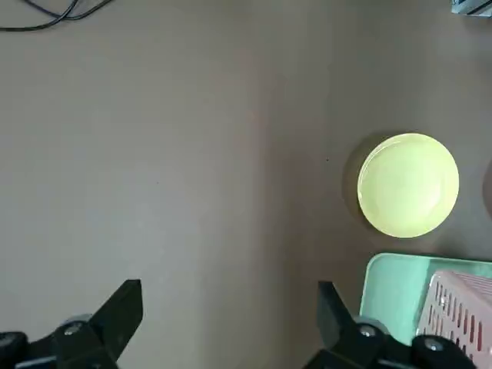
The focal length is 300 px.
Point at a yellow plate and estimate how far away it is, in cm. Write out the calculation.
Position in the image: (409, 177)
Opposite edges: (408, 134), (408, 237)
Apparent span = 237 − 134 = 103 px
True span ≈ 18.4 cm
Depth = focal length × true span ÷ apparent span = 300 × 18.4 ÷ 103 = 53.6 cm
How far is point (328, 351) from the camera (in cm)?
8.1
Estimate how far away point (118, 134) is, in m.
0.51
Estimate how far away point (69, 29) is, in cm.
48.6
